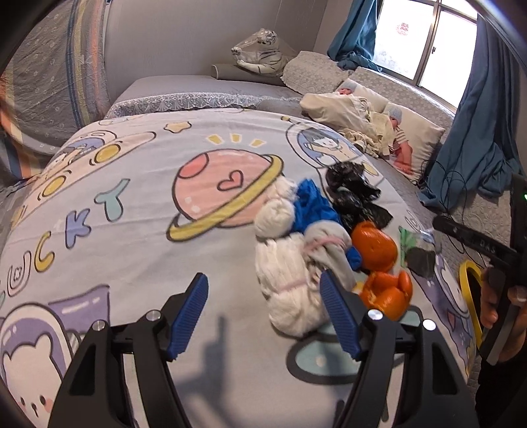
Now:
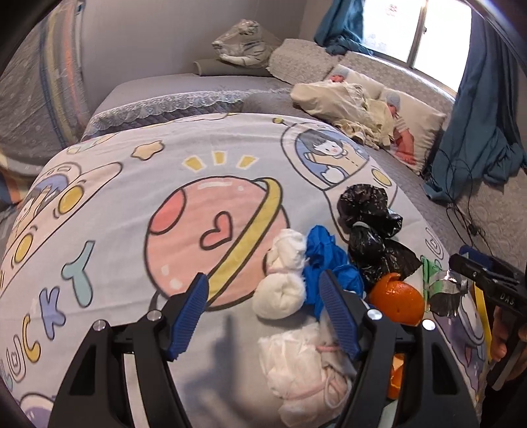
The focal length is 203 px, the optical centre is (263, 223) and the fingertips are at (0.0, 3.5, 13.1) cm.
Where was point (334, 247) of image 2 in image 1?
[318, 193]
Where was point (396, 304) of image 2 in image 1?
[369, 242]
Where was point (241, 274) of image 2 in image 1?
[246, 209]
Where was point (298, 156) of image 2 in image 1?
[299, 144]
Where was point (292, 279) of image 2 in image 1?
[285, 202]
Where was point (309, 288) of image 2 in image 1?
[298, 216]
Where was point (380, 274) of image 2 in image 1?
[357, 222]
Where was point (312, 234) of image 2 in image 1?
[302, 183]
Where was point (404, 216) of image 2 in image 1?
[386, 197]
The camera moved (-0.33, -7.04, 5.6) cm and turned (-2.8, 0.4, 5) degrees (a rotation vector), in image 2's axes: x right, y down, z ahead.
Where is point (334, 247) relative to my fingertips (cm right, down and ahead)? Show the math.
Match in image 1: (318, 193)
Lens distortion: small
Corrected for the turn = (318, 193) rotated by (2.8, -0.4, -5) degrees = (314, 178)
Disparity in y = 178 − 247 = -69 px
Pixels from centre = 178 − 223 = -45 px
Depth = (focal length × move down − pixels from centre × move ahead) ÷ disparity = (203 × (-7.04) − (-45) × 5.6) ÷ (-69) = (-1429.12 − (-252)) ÷ (-69) = -1177.12 ÷ (-69) = 17.1 cm
Right of the camera ≈ 6.2 cm
Down from the camera ≈ 2.1 cm
Offset = (right, down, depth) − fingertips = (6.2, 2.1, 17.1) − (0.0, 3.5, 13.1) = (6.2, -1.4, 4.0) cm
Between the fingers? no
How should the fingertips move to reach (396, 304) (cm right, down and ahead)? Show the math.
Match in image 1: (369, 242)
Lens distortion: too large to triangulate
Estimated depth ≈ 14.2 cm
Right of the camera ≈ 11.8 cm
Down from the camera ≈ 7.2 cm
Offset = (right, down, depth) − fingertips = (11.8, 7.2, 14.2) − (0.0, 3.5, 13.1) = (11.8, 3.7, 1.1) cm
Between the fingers? no
